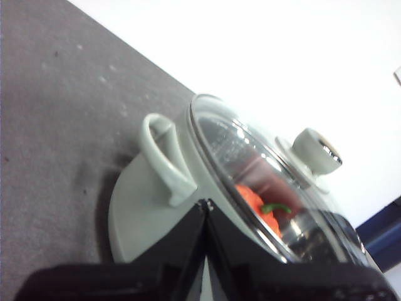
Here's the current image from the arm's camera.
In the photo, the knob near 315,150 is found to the right of the gripper.
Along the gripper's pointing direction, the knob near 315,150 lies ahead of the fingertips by 0.13 m.
